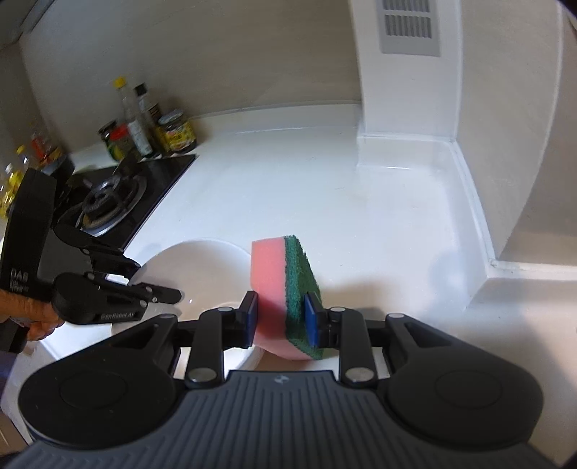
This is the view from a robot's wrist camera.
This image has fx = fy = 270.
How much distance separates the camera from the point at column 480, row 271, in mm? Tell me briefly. Roughly 199 mm.
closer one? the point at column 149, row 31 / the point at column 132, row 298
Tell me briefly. Closer: the point at column 132, row 298
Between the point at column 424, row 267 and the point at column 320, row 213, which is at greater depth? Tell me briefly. The point at column 320, row 213 is the more distant one.
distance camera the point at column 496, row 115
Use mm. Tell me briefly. Approximately 174 mm.
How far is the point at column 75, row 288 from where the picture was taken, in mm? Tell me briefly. 153 mm, roughly.
